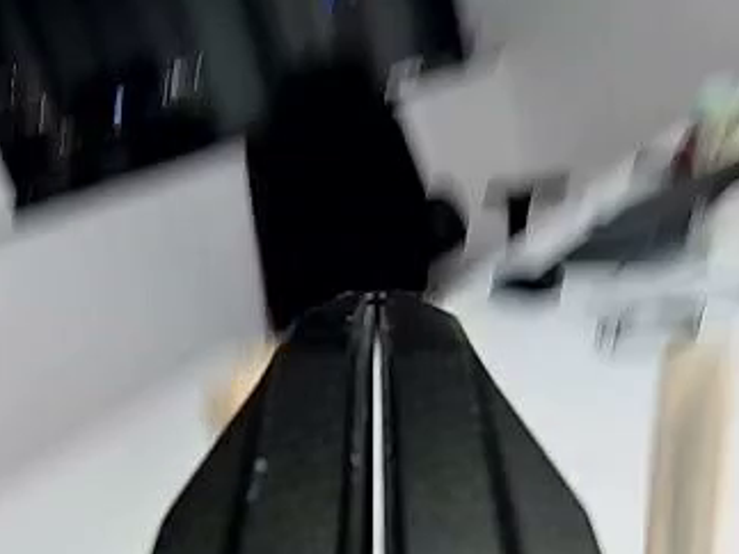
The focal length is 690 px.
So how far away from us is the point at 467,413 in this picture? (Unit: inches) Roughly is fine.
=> 3 inches
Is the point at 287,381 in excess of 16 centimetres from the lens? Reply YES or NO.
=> NO
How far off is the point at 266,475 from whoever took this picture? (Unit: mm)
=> 65 millimetres
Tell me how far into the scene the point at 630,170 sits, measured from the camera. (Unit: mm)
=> 1276 millimetres
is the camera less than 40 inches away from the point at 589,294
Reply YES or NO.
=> YES
